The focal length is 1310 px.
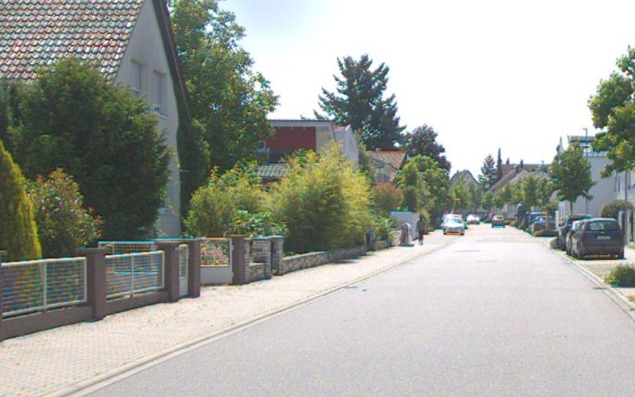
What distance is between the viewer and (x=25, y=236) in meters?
18.7

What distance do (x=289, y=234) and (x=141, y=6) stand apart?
342 inches

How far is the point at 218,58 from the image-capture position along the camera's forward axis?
159ft

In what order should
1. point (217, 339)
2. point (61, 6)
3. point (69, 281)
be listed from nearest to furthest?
point (217, 339)
point (69, 281)
point (61, 6)

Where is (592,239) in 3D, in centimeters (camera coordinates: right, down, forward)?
(1020, 144, 4778)

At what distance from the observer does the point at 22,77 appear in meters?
32.4

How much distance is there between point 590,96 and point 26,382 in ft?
67.7

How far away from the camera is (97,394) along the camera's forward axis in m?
12.3

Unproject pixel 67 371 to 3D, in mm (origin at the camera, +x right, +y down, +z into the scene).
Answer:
(-2526, 1688, 13815)

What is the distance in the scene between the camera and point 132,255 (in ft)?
86.6

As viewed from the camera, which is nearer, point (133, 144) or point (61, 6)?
point (133, 144)

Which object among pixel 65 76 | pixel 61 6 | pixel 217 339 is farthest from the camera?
pixel 61 6

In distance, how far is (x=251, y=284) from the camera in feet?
96.2

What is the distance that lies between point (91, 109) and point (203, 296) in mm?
6991

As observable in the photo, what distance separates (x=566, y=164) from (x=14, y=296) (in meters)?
53.1

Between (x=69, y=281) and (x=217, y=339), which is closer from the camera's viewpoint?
(x=217, y=339)

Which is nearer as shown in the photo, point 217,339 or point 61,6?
point 217,339

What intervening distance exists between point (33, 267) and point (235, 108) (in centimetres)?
3513

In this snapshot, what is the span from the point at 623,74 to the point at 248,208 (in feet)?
55.6

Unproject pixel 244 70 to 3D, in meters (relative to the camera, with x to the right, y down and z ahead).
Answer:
(-2.89, -4.94, 54.02)

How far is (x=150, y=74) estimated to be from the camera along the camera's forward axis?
39.4 m

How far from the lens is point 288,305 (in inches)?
922

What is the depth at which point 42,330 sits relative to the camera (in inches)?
713
